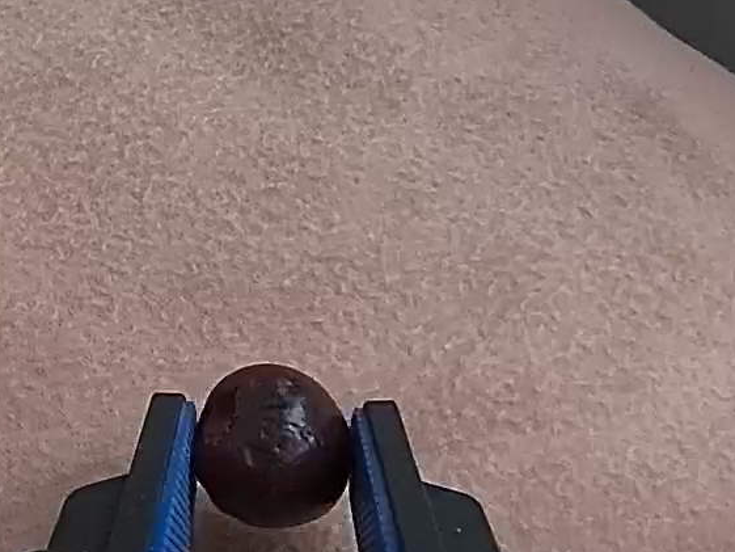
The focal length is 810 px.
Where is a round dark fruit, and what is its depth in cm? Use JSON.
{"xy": [273, 463], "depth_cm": 11.3}
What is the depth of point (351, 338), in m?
0.150
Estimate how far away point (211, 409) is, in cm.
12.2
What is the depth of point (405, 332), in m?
0.150
